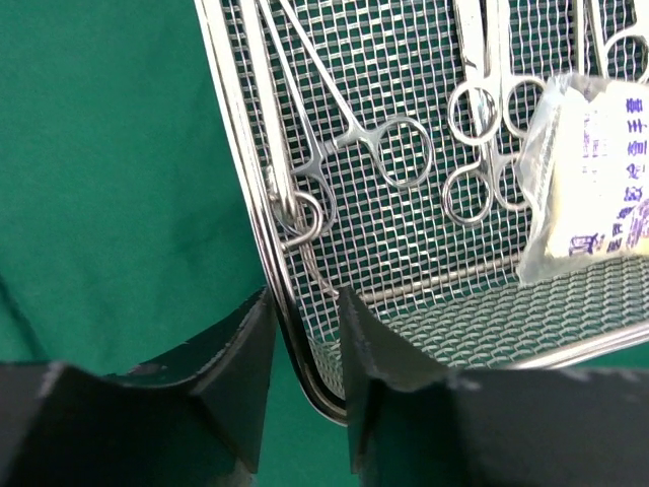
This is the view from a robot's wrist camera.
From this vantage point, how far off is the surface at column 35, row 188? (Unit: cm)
16.1 centimetres
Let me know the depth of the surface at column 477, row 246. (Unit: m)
0.199 metres
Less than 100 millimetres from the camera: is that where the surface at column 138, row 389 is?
Yep
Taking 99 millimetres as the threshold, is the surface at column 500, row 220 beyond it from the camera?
Yep
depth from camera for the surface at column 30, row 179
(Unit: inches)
6.3 inches
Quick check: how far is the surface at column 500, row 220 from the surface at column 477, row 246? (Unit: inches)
0.7 inches
